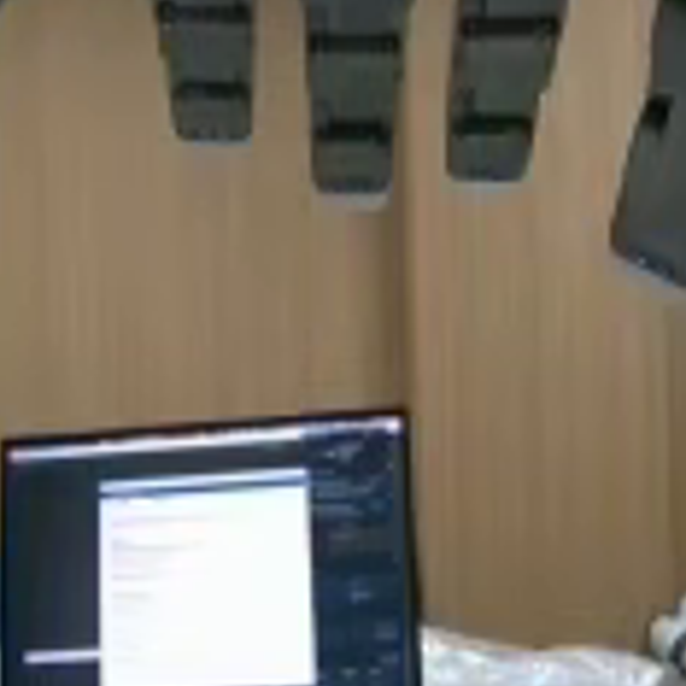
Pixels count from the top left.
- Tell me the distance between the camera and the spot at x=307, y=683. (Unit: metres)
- 0.99 m.
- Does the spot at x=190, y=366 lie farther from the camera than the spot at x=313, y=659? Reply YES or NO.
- YES.
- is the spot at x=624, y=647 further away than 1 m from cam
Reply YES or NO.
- YES.
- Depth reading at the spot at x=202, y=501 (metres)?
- 1.03 m.
